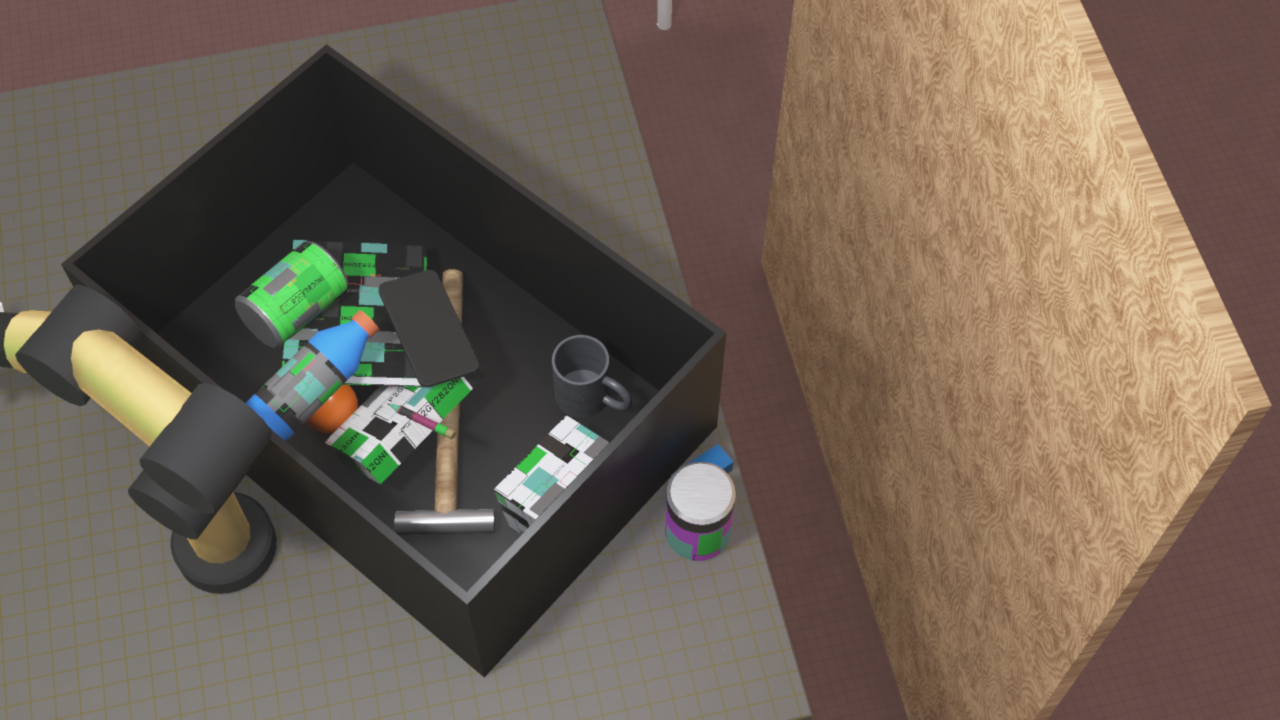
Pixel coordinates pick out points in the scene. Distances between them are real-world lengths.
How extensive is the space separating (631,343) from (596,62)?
47.5cm

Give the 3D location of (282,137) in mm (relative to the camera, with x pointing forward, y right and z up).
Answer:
(1995, -423, 263)

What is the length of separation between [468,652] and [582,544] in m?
0.17

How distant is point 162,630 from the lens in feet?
6.07

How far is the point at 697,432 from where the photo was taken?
1.92 m

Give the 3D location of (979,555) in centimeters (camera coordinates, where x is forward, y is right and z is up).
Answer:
(209.5, 42.2, -24.3)

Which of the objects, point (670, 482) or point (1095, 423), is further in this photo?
point (670, 482)

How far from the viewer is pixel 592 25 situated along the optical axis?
2269mm

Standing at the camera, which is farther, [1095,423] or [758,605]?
[758,605]

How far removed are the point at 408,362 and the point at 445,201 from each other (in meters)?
0.24

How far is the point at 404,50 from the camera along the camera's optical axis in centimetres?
224.7

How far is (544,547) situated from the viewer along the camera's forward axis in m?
1.72

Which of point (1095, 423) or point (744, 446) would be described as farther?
point (744, 446)

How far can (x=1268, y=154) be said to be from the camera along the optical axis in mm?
3183

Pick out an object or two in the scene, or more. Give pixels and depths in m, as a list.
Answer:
- pen [424, 421]: 1.855 m

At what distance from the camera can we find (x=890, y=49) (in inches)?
80.14

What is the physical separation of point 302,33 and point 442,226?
137.1 cm

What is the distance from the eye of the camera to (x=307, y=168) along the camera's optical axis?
207.8 centimetres
